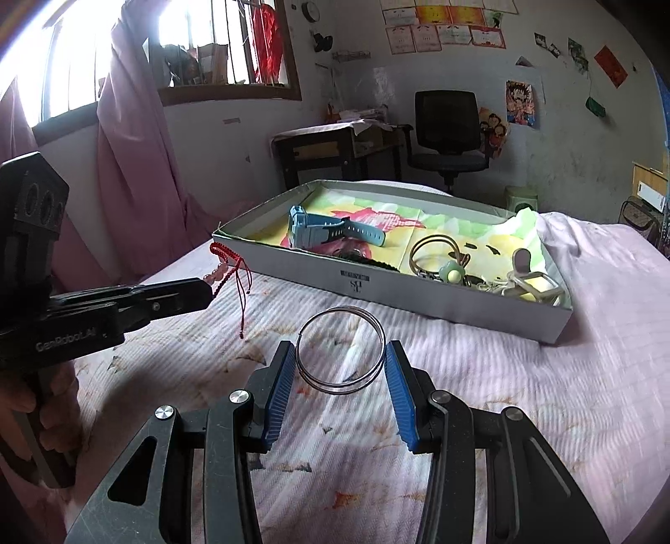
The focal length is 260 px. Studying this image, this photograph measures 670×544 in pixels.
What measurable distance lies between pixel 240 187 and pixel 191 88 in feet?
1.575

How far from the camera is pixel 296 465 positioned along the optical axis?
9.7 centimetres

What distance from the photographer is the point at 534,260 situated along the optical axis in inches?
9.15

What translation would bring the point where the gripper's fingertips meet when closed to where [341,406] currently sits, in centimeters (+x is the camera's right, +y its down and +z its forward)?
(0.1, 3.5, 0.7)

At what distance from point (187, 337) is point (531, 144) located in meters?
2.329

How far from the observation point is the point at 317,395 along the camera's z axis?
0.467 ft

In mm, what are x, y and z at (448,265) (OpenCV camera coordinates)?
(98, -15, 212)

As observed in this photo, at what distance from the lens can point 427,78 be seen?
56.58 inches

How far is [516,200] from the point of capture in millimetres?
1339

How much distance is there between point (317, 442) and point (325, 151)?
111.6 cm

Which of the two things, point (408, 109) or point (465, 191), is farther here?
point (465, 191)

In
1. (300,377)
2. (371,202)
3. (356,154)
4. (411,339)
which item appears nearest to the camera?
(300,377)

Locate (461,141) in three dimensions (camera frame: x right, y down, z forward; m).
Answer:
(0.862, -0.978, 1.444)

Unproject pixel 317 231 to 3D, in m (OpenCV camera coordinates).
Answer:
(-0.020, -0.052, 0.259)

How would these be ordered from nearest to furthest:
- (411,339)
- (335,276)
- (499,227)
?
(411,339), (335,276), (499,227)

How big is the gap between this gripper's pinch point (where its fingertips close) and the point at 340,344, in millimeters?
46

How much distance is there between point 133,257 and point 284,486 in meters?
0.692

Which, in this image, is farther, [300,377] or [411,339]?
[411,339]

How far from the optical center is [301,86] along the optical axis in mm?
1196

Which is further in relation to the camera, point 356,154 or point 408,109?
point 408,109

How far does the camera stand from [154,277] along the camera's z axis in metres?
0.292

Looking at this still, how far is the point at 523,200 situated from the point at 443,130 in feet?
2.383

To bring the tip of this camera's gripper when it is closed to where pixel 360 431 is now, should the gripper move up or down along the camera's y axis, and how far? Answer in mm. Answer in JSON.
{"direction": "down", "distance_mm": 42}

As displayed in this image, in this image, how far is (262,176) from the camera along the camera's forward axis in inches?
41.58

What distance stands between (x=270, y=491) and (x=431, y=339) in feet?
0.459

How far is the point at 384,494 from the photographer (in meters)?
0.084

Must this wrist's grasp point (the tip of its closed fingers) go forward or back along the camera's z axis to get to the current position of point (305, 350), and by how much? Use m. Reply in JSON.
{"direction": "forward", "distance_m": 0.038}
